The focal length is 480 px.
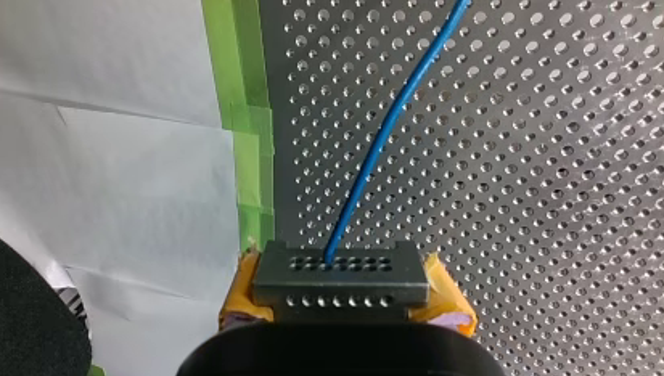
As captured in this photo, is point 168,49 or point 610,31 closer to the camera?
point 610,31

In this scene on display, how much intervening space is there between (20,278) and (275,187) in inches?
15.98

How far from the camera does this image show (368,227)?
1.558 feet

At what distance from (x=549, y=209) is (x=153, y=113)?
0.378 metres

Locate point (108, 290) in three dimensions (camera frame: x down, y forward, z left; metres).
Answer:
(0.138, 0.654, 0.302)

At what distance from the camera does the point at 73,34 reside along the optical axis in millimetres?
459

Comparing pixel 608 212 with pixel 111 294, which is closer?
pixel 608 212

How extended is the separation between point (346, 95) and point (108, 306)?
47.8 centimetres

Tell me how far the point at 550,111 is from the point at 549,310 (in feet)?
0.669

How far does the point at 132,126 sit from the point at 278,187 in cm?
16.0

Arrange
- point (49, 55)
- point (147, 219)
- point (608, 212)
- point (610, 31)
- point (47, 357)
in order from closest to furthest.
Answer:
point (610, 31), point (608, 212), point (49, 55), point (147, 219), point (47, 357)

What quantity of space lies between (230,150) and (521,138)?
0.264 meters

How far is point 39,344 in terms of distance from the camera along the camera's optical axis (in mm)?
636

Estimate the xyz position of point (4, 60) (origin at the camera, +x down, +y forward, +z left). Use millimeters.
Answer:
(-130, 497, 333)

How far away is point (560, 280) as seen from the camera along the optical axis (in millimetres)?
452

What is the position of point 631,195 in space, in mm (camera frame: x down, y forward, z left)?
(6, 398, -245)

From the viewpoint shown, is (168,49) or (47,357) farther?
(47,357)

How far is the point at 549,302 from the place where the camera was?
466 millimetres

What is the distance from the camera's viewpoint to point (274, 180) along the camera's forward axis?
1.562 feet

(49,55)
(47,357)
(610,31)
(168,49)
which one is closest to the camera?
(610,31)

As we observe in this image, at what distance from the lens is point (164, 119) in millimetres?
477

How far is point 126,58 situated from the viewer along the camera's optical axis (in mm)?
455

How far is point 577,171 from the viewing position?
0.399m
